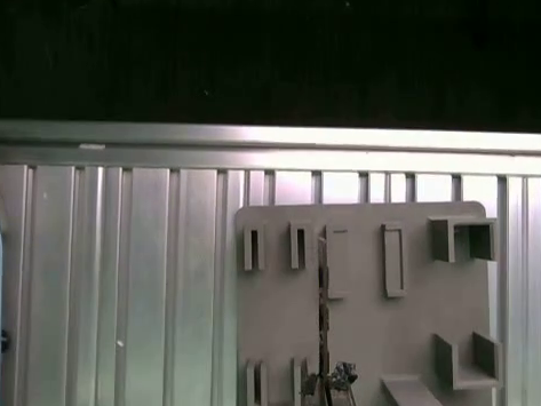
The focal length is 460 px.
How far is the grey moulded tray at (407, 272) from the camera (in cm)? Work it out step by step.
Physical size ≈ 20.6 cm
Edge pixels: (238, 322), (488, 319)
Size in pixels = √((488 - 238)² + (322 - 319)²) = 250 px
Distance = focal length · physical size / size in pixels = 460 · 20.6 / 250 = 37.9 cm
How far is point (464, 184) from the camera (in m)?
0.38
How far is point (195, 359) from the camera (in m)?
0.37
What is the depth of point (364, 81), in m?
1.15
